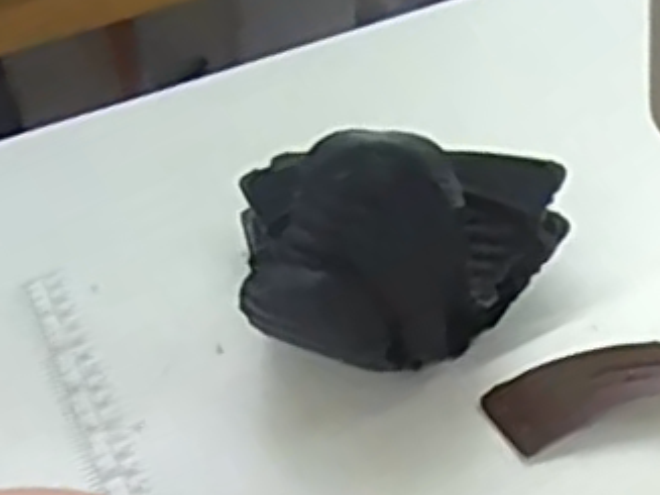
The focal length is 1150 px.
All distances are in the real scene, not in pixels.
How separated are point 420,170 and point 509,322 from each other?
104 mm

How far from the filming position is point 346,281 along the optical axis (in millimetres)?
439

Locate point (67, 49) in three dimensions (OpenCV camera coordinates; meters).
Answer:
(-0.194, -0.146, 0.860)

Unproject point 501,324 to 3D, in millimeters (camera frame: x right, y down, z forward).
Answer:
(76, 34, 502)

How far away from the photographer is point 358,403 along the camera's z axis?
48.5 centimetres

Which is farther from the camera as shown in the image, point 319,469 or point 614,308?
point 614,308

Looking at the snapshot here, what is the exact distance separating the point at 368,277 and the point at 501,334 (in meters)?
0.088

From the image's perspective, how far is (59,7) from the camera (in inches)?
29.08

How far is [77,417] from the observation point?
49.6 centimetres

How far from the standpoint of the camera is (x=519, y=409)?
18.72 inches

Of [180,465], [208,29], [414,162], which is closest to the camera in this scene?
[414,162]

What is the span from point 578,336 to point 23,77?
519mm

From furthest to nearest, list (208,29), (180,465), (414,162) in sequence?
1. (208,29)
2. (180,465)
3. (414,162)

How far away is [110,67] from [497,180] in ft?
1.529

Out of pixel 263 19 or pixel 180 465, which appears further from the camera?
pixel 263 19

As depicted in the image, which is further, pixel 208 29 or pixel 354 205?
pixel 208 29

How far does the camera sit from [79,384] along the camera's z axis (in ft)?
1.668

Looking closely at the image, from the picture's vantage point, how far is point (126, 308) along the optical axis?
0.531 m

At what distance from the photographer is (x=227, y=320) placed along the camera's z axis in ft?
1.691

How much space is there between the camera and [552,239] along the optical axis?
506 millimetres

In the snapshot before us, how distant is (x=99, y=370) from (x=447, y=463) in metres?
0.160

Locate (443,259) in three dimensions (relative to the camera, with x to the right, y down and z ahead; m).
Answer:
(0.044, 0.005, 0.440)

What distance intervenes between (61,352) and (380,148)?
18.6 centimetres
